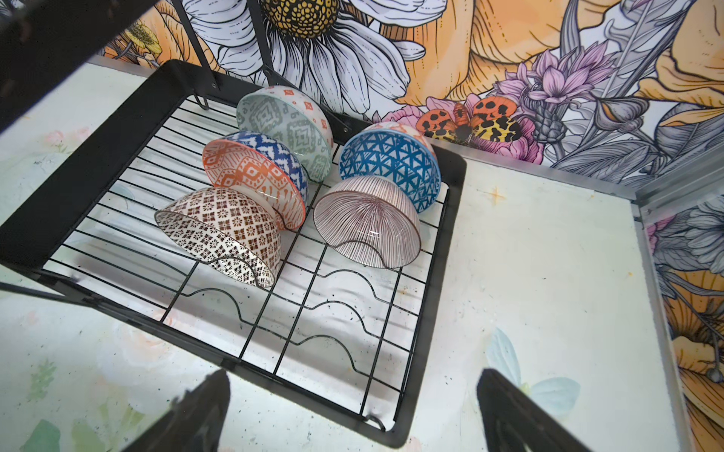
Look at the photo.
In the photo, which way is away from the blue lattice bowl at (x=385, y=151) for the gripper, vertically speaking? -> down
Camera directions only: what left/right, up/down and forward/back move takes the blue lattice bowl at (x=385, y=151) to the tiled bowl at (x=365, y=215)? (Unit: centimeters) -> 1.8 centimeters left, 5.6 centimeters down and 5.1 centimeters forward
